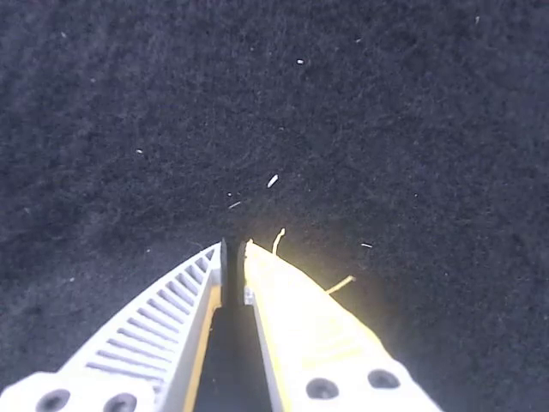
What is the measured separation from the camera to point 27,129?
12.4 centimetres

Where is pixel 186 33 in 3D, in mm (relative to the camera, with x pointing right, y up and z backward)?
(-26, 55, -128)

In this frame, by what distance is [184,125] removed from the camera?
131 millimetres

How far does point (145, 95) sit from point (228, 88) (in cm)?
2.8

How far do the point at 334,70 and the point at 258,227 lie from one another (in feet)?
0.198

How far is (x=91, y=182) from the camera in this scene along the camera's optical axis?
0.129 metres

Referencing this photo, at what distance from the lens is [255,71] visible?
13.2 centimetres

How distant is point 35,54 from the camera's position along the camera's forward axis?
0.403 ft

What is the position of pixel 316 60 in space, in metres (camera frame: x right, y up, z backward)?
(0.018, 0.048, -0.135)

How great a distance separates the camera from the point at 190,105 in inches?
5.13

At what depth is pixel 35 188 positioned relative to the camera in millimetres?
127

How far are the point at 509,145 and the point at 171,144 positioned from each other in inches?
4.49

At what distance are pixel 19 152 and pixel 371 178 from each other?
0.113 m

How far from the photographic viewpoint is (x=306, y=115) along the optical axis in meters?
0.136

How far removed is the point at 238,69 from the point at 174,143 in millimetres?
33

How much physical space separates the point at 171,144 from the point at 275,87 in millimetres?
40

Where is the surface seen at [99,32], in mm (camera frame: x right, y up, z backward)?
(-53, 53, -124)

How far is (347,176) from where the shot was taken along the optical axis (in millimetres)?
129
